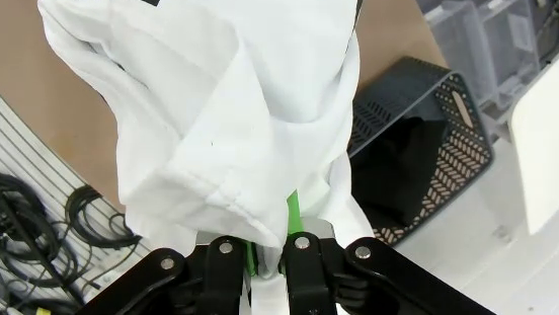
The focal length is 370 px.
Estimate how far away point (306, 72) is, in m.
0.105
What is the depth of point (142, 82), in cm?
13.2
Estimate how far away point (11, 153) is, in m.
0.615
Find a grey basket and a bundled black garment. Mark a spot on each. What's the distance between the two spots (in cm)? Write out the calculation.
Grey basket: at (415, 88), depth ≈ 49.9 cm
Bundled black garment: at (392, 171), depth ≈ 47.6 cm
Gap across the image ≈ 12.0 cm
Depth gap = 49.9 − 47.6 = 2.3 cm
Distance = √(gap across the image² + depth gap²) = √(12.0² + 2.3²) = 12.2 cm
